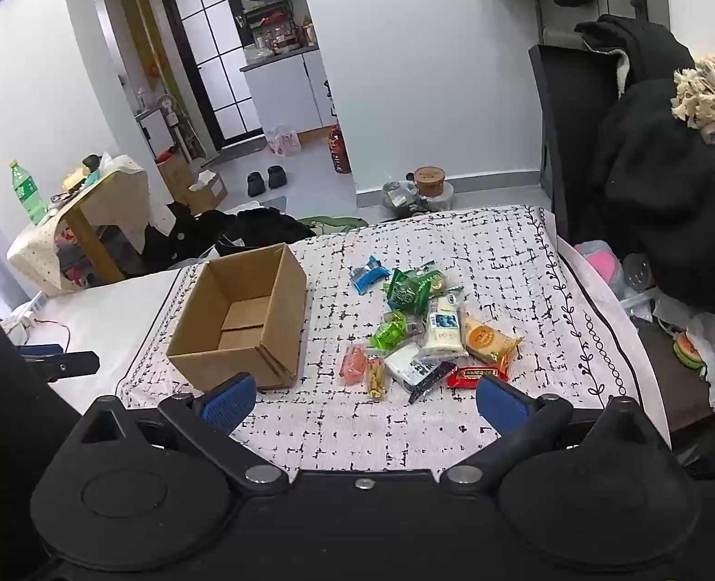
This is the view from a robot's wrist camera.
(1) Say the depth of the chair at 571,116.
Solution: Roughly 39.1 cm.
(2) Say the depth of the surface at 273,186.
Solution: Roughly 203.6 cm.
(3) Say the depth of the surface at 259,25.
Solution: Roughly 217.1 cm.
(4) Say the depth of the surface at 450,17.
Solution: Roughly 100.2 cm.
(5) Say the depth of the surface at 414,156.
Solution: Roughly 148.0 cm.
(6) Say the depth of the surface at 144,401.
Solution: Roughly 45.3 cm.
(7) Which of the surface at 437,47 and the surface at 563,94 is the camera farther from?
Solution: The surface at 437,47.
